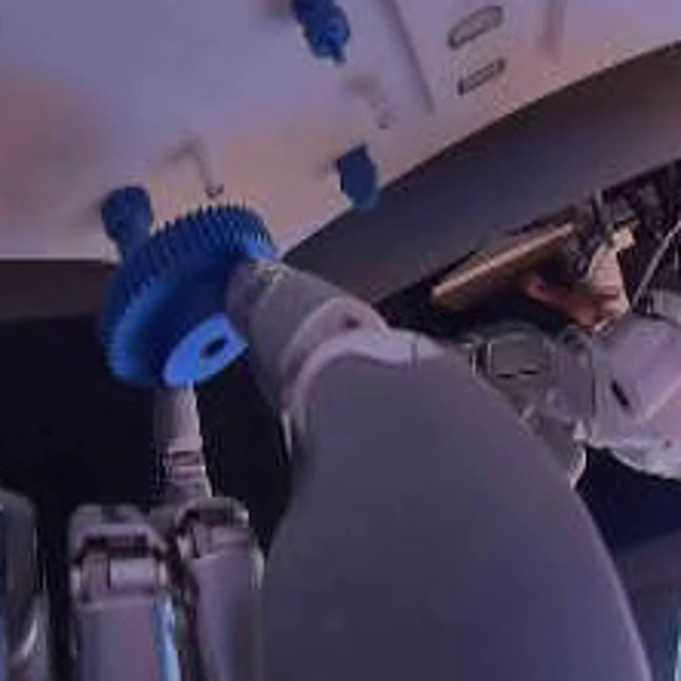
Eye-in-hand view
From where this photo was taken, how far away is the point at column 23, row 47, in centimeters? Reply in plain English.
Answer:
The point at column 23, row 47 lies at roughly 8.2 centimeters from the camera.
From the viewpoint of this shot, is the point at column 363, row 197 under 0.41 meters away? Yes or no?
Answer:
Yes.
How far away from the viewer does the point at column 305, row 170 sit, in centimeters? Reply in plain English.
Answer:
The estimated depth of the point at column 305, row 170 from the camera is 22.6 centimeters.
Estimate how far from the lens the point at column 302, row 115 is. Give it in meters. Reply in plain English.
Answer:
The distance from the camera to the point at column 302, row 115 is 0.180 meters.
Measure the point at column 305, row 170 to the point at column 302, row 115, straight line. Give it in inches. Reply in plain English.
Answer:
The point at column 302, row 115 lies at a distance from the point at column 305, row 170 of about 1.8 inches.
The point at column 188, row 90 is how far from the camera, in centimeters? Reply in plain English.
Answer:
From the lens, the point at column 188, row 90 is about 13.5 centimeters away.
